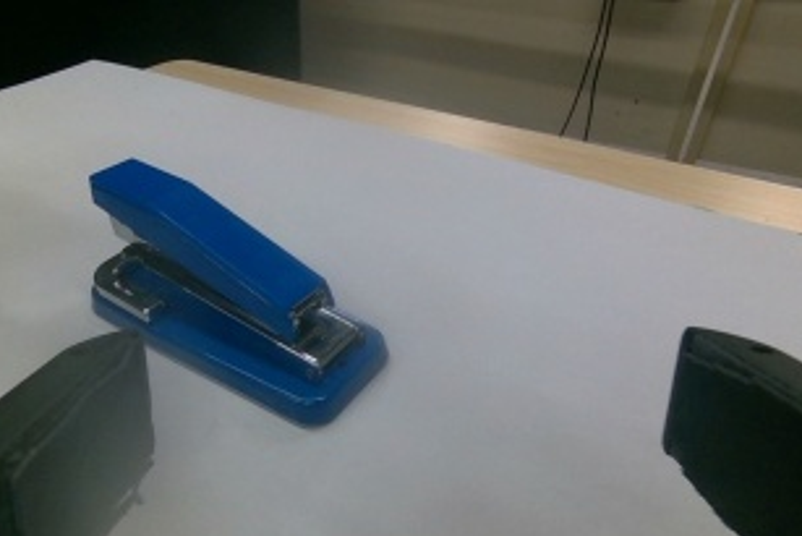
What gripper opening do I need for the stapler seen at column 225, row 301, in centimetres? Something like 5.7cm.
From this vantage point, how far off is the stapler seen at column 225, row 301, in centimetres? The camera is 21.8cm from the stapler seen at column 225, row 301.
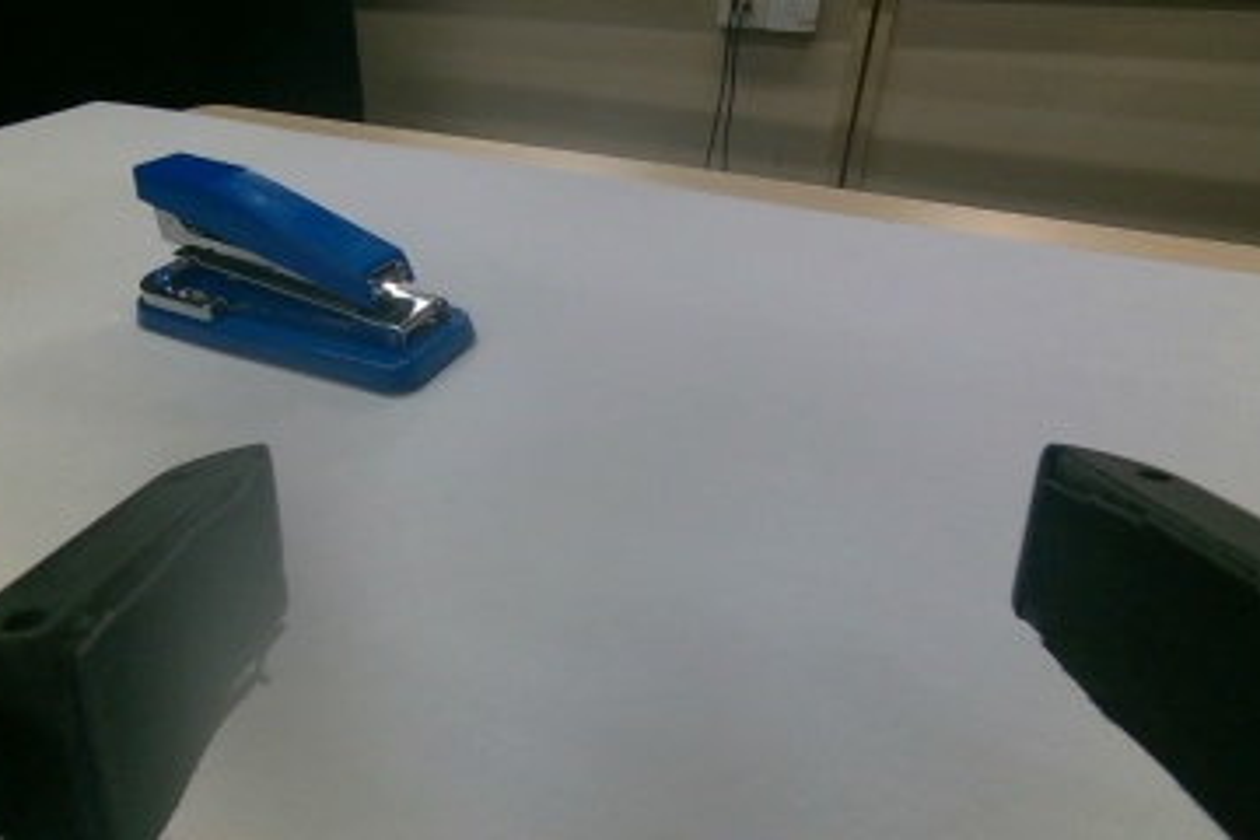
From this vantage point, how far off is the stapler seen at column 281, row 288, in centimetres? The camera is 27.2cm from the stapler seen at column 281, row 288.
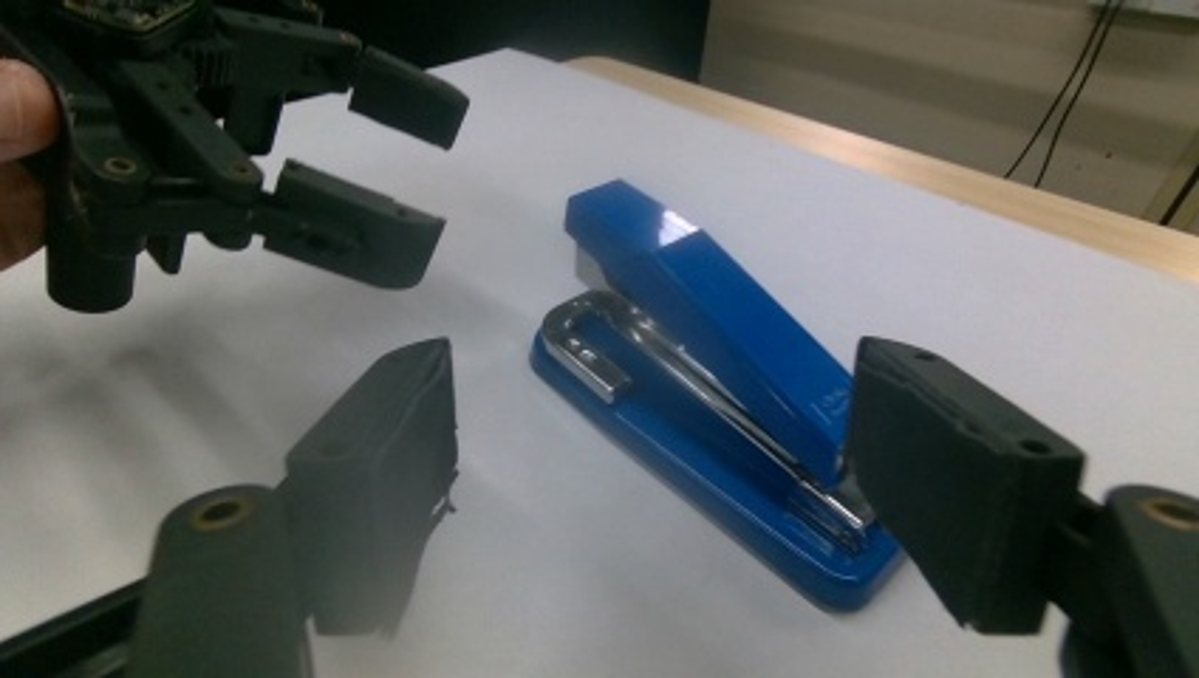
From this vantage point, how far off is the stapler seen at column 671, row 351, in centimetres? The camera is 18.9cm from the stapler seen at column 671, row 351.
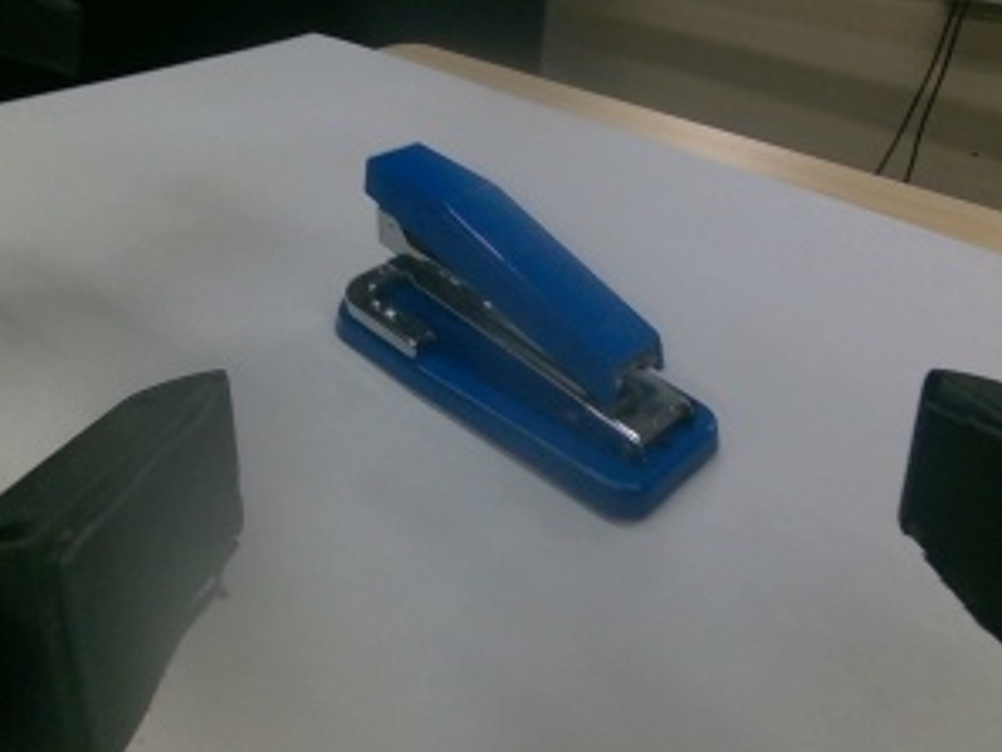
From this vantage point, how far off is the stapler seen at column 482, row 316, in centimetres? The camera is 23.0cm from the stapler seen at column 482, row 316.
